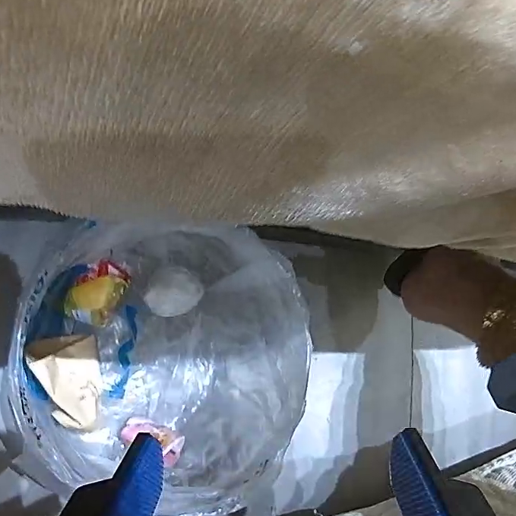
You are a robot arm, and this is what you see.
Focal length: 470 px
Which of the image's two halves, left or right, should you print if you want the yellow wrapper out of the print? right
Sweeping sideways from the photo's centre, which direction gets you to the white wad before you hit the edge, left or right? left
